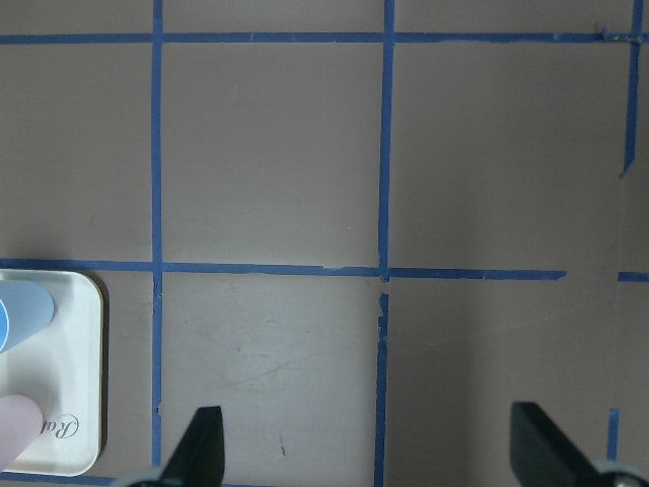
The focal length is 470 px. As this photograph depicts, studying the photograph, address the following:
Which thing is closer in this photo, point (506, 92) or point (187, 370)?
point (506, 92)

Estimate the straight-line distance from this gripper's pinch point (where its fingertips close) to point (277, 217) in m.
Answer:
0.347

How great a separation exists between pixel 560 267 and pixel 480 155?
141mm

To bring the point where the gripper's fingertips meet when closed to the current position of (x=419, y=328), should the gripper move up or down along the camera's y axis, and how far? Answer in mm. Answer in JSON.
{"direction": "down", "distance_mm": 31}

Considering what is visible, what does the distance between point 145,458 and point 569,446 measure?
50.6 centimetres

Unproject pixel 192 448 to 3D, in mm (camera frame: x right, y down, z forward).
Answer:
(-35, 53, 119)

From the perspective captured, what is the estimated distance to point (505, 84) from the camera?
1.549ft

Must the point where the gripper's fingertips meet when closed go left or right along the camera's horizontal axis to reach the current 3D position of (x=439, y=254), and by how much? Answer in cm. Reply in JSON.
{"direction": "right", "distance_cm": 10.2}

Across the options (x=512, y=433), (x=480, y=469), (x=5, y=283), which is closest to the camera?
(x=512, y=433)

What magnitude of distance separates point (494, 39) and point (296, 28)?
0.655 feet

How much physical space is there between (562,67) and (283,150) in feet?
0.960

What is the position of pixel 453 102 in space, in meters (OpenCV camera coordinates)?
(0.126, -0.142, 0.475)

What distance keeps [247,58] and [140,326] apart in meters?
0.304

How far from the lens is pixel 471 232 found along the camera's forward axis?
482mm

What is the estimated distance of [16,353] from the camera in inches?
20.00

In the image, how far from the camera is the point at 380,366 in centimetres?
49.4

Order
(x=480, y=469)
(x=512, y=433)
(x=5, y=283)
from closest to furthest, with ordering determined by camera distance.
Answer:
(x=512, y=433) < (x=5, y=283) < (x=480, y=469)

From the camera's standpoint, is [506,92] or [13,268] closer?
[506,92]

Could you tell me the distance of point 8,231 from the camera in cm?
50.5

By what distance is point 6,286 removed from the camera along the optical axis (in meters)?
0.454

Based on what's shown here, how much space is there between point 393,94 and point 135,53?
0.892 feet

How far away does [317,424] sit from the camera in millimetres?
500

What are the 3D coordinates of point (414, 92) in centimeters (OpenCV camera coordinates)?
(8.7, -15.2, 47.7)

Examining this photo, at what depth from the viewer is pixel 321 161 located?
485 mm

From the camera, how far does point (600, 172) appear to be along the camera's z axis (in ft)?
1.550

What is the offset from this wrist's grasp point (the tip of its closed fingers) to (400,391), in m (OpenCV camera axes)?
(0.063, 0.098, 0.334)
